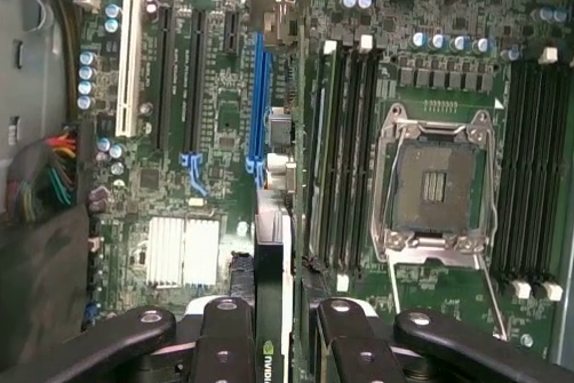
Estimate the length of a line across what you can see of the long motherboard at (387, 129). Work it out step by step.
Actual span ≈ 31.3 cm
Endpoints: (83, 102), (570, 146)
Apparent span = sqrt((570 - 83)^2 + (146 - 102)^2) = 489 px
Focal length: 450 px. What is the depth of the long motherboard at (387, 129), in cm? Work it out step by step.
Distance = focal length * actual span / apparent span = 450 * 31.3 / 489 = 28.8 cm
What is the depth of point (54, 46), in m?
0.27
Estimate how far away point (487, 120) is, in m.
0.29
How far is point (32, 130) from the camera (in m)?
0.24
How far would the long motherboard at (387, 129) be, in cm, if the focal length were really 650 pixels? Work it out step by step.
Distance = focal length * actual span / apparent span = 650 * 31.3 / 489 = 41.6 cm
